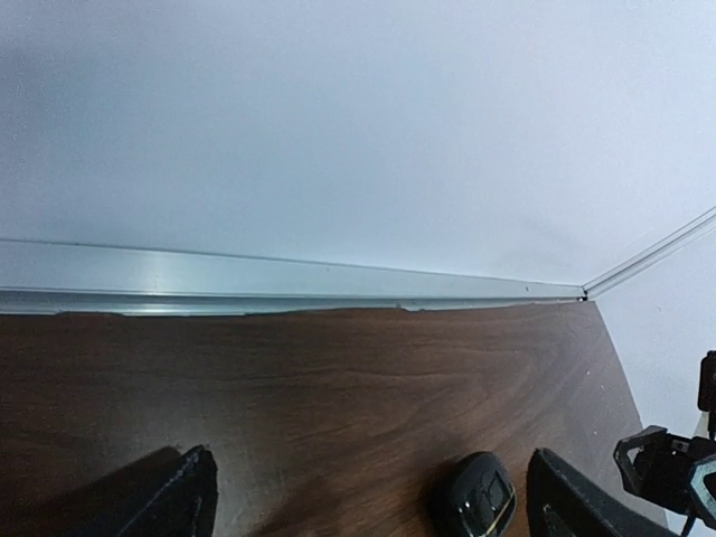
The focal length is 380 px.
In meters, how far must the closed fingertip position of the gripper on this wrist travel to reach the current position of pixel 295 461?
0.045

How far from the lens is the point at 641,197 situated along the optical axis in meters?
0.296

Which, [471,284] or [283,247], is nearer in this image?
[283,247]

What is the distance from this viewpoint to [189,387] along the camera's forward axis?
0.114 metres

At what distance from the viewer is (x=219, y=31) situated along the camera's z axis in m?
0.072

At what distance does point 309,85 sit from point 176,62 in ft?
0.126

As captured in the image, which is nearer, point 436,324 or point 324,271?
point 324,271

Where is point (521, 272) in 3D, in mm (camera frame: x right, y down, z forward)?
(158, -8, 364)

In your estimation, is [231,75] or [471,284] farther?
[471,284]

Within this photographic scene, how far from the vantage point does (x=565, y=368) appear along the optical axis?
354mm

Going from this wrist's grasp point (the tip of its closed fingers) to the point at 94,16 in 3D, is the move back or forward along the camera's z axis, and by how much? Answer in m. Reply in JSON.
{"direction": "back", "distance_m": 0.040}

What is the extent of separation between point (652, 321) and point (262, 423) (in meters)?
0.762

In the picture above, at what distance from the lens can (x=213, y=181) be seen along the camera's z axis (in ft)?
0.387

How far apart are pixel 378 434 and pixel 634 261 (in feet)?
2.289

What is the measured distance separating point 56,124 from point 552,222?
0.303 m

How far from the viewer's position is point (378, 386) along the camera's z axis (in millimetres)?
172

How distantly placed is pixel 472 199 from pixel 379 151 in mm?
78

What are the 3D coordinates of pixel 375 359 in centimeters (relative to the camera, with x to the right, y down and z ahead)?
(0.4, 3.8, 17.9)

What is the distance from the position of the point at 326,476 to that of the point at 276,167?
0.115 m

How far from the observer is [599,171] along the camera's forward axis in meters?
0.215

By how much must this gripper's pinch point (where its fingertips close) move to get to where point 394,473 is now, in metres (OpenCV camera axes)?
(0.011, 0.033, 0.059)

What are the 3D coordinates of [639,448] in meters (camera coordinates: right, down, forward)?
(0.239, 0.148, 0.250)

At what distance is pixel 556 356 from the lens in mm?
350

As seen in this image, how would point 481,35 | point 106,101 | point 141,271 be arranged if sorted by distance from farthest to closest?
point 141,271
point 481,35
point 106,101

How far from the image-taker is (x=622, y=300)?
64.3 centimetres

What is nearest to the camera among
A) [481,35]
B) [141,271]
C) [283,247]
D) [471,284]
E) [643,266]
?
[481,35]

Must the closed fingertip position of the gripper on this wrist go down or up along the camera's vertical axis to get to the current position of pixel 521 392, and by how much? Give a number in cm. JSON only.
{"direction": "down", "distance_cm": 3.3}
